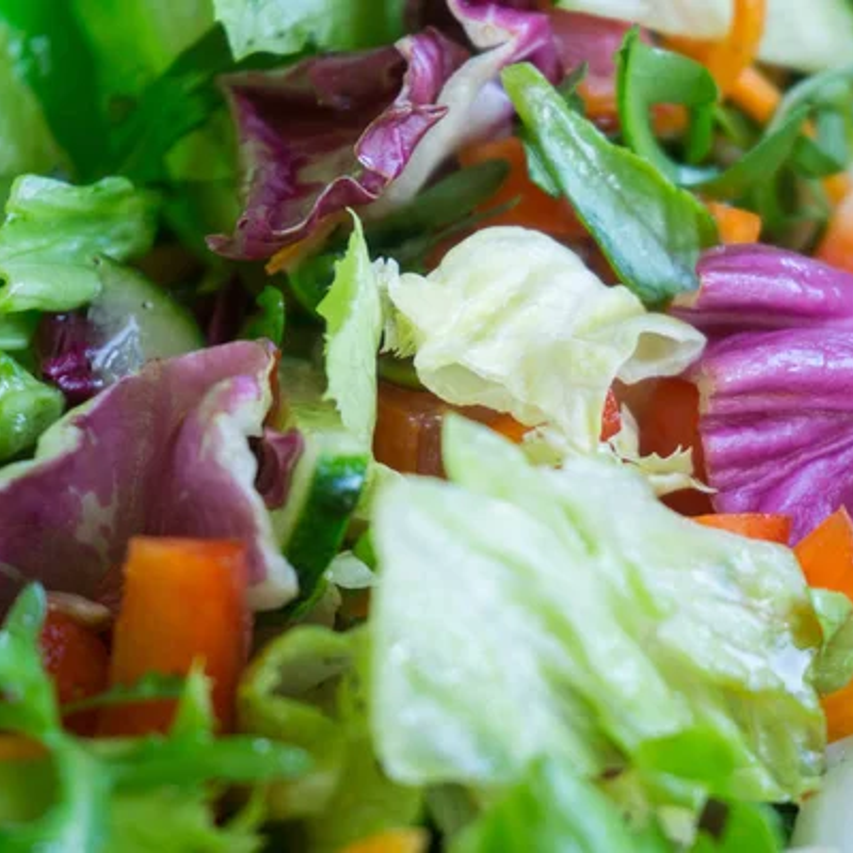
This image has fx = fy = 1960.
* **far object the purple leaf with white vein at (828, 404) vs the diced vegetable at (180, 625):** the purple leaf with white vein
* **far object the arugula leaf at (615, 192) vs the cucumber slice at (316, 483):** the arugula leaf
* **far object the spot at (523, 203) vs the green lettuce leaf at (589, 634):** the spot at (523, 203)
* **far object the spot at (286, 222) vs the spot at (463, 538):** the spot at (286, 222)
